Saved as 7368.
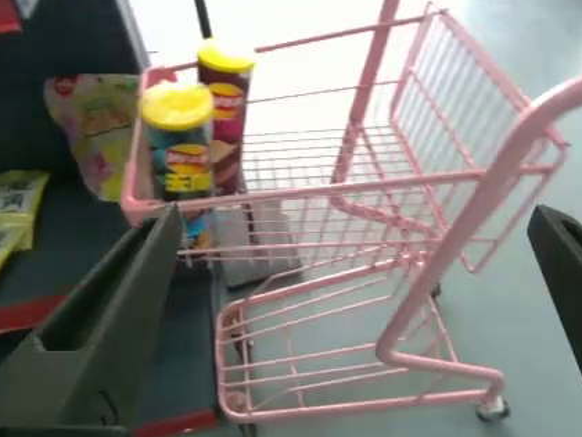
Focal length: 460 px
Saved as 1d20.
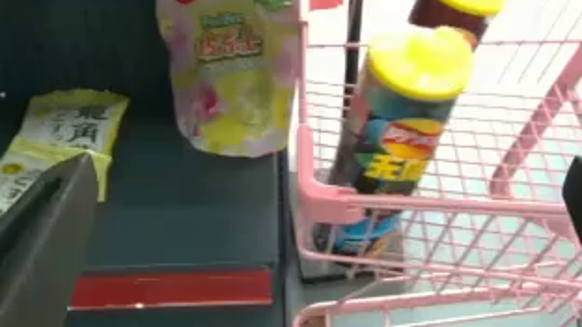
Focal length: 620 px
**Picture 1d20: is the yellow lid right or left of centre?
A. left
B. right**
B

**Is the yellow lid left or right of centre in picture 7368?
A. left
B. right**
A

